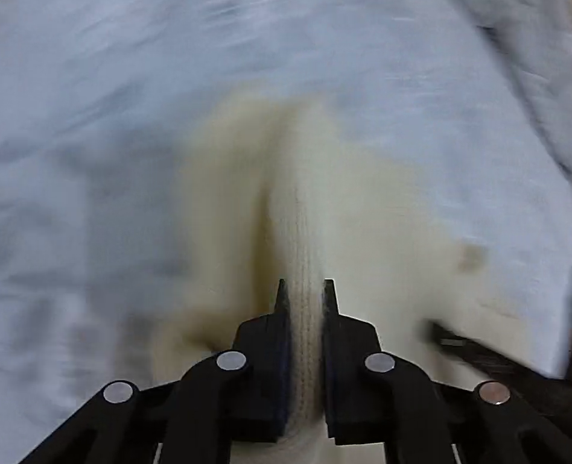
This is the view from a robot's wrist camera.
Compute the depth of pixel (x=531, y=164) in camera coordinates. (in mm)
Pixel (x=531, y=164) appears at a camera distance of 762 millimeters.
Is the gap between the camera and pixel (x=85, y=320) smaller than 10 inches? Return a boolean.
True
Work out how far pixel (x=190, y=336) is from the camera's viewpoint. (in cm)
The distance from the camera to pixel (x=190, y=336) is 18.5 centimeters.
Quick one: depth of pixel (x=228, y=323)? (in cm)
In this image, the depth of pixel (x=228, y=323) is roughly 19.1 centimeters.
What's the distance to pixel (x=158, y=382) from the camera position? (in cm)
Measured from the camera, pixel (x=158, y=382) is 17.2 centimeters away.
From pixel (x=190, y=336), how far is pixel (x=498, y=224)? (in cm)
The actual distance between pixel (x=190, y=336) and pixel (x=498, y=224) is close to 48.9 centimeters.
